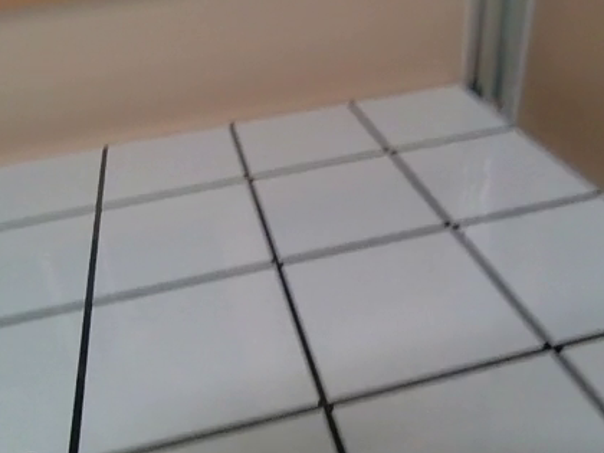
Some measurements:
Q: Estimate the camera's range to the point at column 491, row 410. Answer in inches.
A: About 8.4 inches.
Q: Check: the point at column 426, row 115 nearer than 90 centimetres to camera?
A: Yep.
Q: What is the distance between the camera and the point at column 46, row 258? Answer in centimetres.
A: About 33.1 centimetres.
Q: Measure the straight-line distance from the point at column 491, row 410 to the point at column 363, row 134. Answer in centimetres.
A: About 25.8 centimetres.
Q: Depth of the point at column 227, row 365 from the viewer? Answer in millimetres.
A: About 245 millimetres.
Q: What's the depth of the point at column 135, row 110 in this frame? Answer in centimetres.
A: About 48.2 centimetres.
